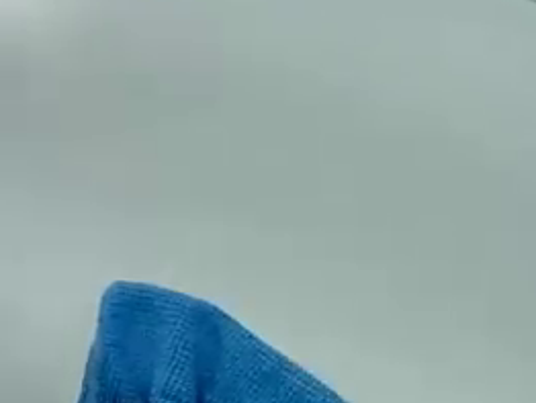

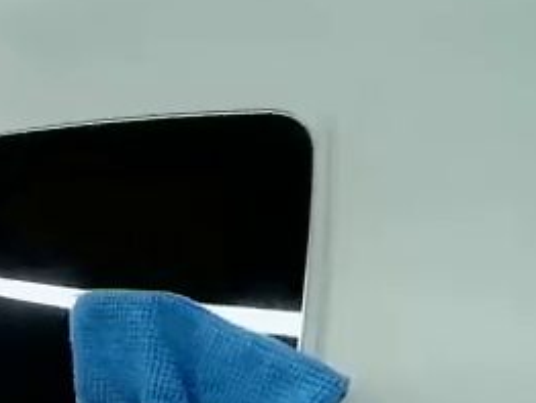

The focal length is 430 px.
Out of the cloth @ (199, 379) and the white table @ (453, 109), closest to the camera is the cloth.
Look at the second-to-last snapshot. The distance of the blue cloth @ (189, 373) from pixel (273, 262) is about 5.8 cm.
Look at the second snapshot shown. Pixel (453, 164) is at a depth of 15.7 cm.
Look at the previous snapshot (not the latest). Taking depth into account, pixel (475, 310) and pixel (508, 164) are 8.1 cm apart.
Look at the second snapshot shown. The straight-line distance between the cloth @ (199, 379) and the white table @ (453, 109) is 14.4 cm.
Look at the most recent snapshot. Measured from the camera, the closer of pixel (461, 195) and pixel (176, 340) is pixel (176, 340).
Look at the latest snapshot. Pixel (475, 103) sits 16.9 cm from the camera.
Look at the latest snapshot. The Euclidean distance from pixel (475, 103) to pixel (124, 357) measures 16.9 cm.
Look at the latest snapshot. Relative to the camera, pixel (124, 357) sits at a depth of 11.4 cm.
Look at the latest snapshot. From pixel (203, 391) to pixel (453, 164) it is 12.1 cm.
